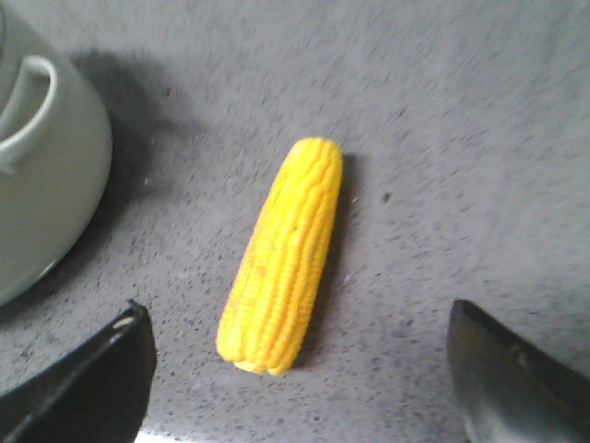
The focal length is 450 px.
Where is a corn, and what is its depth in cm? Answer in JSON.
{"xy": [265, 318], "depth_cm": 25.3}
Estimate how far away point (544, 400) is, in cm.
7.2
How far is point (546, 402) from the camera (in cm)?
7.1
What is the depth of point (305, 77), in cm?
38.2
